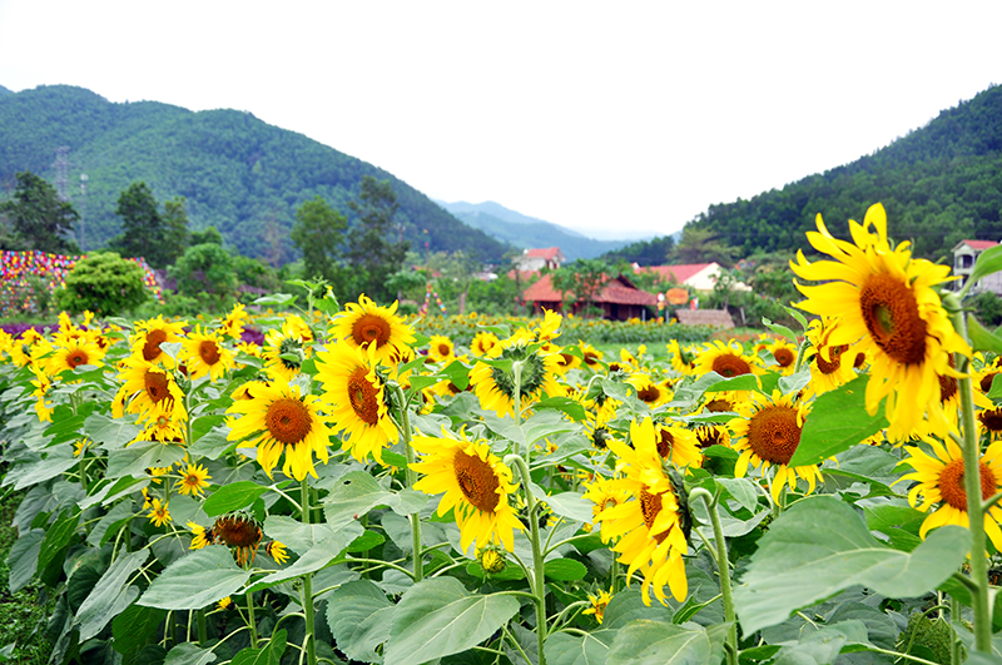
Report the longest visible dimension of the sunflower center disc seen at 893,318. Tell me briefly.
Probably 9.0 cm.
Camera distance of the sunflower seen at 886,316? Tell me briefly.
About 65.4 cm from the camera.
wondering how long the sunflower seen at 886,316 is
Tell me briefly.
21.9 cm end to end.
